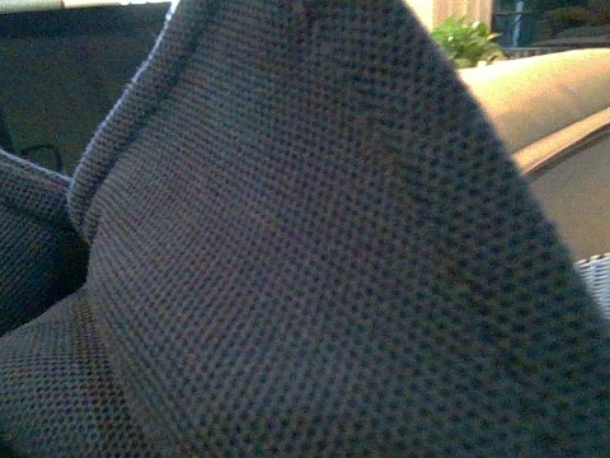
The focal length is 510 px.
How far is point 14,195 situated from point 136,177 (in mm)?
26

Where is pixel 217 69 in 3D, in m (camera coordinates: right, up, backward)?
(-0.010, 0.019, -0.059)

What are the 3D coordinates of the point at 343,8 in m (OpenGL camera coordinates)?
(0.004, 0.024, -0.056)

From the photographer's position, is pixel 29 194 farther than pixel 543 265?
Yes

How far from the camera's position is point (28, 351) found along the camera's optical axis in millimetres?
64

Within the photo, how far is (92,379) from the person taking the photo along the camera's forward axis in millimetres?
61

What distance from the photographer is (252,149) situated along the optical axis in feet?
0.191

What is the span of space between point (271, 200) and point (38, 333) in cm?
3.7

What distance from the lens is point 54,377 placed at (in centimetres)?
6.1

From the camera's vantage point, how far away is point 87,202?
6.7cm

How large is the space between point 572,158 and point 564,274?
0.835 metres

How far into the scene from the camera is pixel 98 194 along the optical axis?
0.213 ft

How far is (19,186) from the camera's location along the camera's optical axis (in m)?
0.075

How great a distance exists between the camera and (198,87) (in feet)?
0.198

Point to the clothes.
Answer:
(296, 311)

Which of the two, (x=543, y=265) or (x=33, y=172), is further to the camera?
(x=33, y=172)
